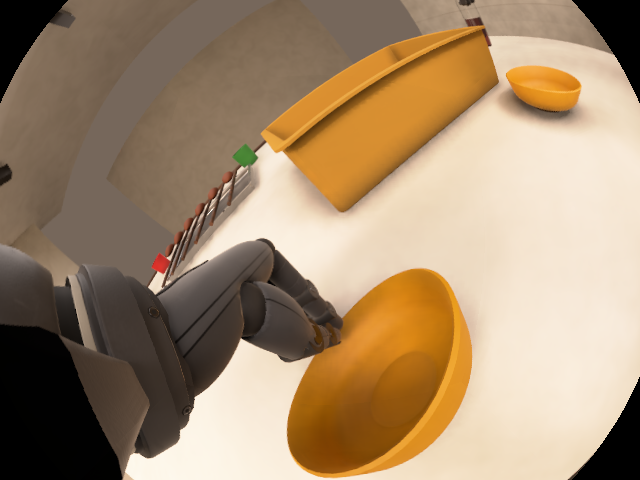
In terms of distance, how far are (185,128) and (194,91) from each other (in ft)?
3.028

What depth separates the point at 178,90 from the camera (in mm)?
3173

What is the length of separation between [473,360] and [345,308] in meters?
0.132

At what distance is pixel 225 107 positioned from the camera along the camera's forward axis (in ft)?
12.623

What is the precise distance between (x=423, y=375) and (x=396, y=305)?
6.1 centimetres

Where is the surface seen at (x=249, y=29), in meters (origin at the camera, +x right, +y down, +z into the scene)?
(-1.624, -4.850, 2.875)

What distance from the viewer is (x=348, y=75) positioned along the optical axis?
0.433 meters

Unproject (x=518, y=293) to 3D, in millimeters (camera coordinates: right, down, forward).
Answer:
(154, 41, 107)

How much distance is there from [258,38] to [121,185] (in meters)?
5.084

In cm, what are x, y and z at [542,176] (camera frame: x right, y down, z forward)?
(23.8, -6.8, 12.5)

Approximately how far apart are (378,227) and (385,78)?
19.2 cm

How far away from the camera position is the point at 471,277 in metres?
0.142

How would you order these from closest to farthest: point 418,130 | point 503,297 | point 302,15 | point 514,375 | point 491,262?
point 514,375 → point 503,297 → point 491,262 → point 418,130 → point 302,15

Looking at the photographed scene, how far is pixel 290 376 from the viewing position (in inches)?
7.48

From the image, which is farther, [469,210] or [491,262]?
[469,210]

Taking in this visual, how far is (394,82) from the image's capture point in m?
0.203

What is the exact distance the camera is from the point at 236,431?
0.172m

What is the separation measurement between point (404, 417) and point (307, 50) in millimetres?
5848

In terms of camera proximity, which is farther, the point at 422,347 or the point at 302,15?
the point at 302,15

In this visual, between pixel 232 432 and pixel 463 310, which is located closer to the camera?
pixel 463 310

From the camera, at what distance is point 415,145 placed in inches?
10.38

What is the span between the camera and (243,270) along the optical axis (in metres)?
0.089

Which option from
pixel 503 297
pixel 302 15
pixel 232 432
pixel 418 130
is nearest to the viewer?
pixel 503 297
